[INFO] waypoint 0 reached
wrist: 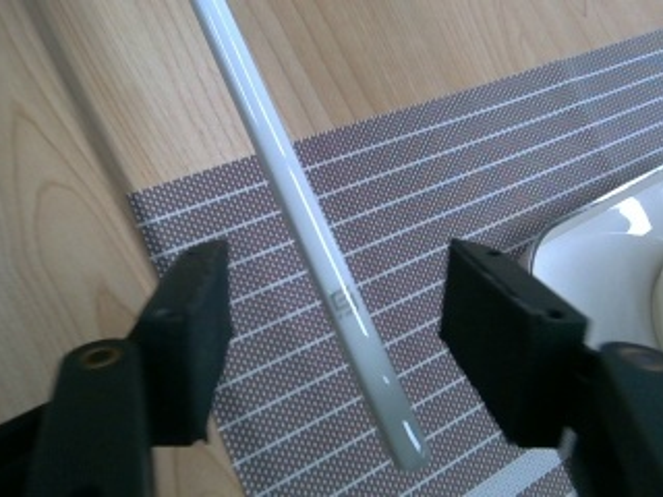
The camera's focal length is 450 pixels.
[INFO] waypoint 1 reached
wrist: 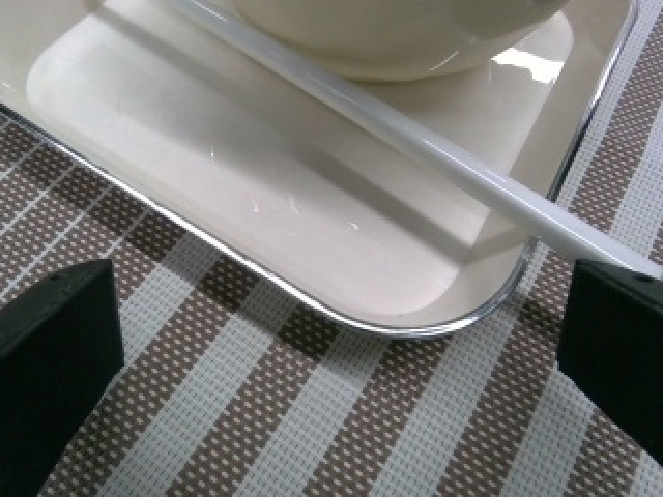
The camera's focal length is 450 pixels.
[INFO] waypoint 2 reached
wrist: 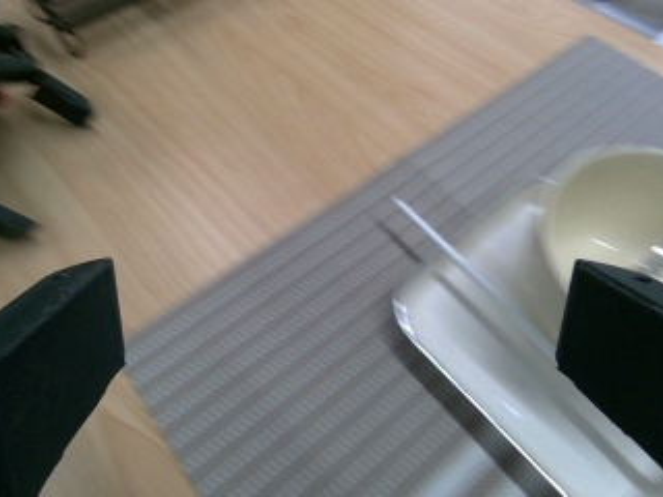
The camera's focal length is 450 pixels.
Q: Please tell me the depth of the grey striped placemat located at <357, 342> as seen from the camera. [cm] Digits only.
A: 25
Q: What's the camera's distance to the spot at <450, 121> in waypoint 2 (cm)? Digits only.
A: 34
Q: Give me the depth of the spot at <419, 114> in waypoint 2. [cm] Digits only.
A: 34
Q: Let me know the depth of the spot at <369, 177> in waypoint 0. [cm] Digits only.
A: 19
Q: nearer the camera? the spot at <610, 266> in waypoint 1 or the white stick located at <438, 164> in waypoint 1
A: spot at <610, 266> in waypoint 1
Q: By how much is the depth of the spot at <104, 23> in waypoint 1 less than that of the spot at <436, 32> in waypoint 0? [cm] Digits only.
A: 9
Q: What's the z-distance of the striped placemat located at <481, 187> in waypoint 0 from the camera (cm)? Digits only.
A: 21
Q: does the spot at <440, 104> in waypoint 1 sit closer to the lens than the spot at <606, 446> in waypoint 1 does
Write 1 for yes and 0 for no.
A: 0
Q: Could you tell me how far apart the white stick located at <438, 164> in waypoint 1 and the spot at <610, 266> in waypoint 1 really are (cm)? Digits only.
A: 4
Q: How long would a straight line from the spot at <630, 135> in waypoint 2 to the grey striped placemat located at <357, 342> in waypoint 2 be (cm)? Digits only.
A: 26
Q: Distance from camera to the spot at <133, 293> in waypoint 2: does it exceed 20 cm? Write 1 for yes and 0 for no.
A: 1
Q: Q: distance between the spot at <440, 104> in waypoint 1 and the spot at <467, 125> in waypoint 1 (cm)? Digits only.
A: 1
